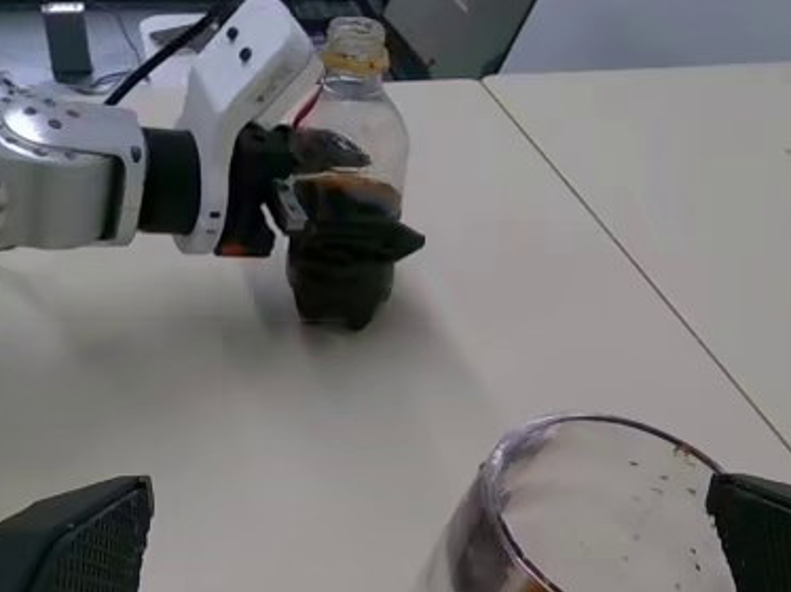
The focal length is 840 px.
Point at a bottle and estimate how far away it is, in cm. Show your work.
Location: (350, 142)
Opposite edges: (342, 324), (359, 17)
Apparent size = √((359 - 342)² + (324 - 17)²) = 307 px
Actual size ≈ 14.5 cm
Distance = focal length · actual size / apparent size = 840 · 14.5 / 307 = 39.7 cm
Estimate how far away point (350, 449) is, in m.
0.387
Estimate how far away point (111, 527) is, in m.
0.087
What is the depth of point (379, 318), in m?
0.452
